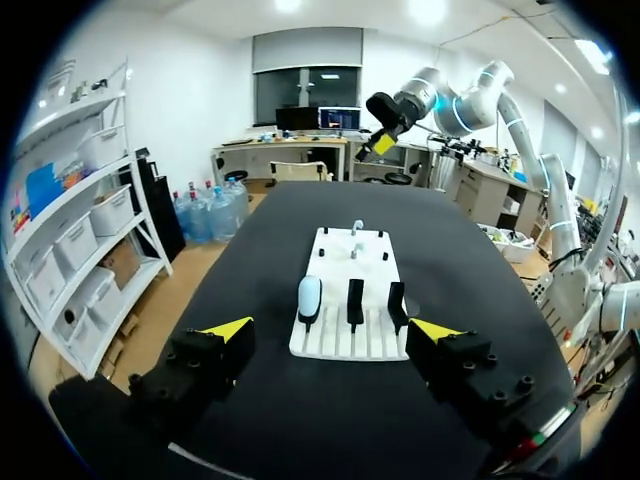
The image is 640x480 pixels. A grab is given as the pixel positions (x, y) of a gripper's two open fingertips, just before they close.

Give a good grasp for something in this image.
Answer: [[339, 310], [369, 311]]

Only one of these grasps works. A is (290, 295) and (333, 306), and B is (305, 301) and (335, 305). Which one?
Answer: A

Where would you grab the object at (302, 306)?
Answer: [[292, 301], [327, 303]]

